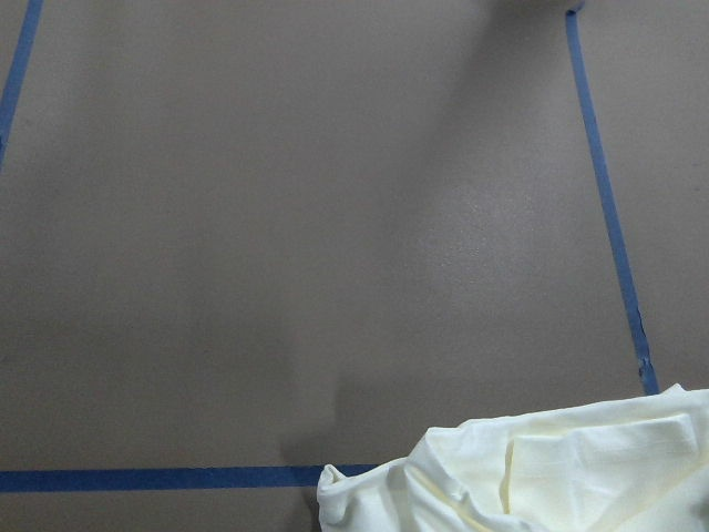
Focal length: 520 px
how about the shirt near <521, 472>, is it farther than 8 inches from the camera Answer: yep
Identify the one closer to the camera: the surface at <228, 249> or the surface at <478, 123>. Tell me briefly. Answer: The nearer one is the surface at <228, 249>.
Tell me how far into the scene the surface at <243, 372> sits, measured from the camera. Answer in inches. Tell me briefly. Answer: Depth: 11.2 inches.
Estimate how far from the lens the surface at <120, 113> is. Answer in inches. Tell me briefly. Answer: Maybe 13.1 inches.
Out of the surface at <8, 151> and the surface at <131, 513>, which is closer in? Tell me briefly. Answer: The surface at <131, 513> sits closer.
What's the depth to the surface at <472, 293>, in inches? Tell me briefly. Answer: 12.6 inches or so.
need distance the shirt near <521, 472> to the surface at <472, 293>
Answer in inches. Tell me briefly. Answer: The distance is about 4.1 inches.
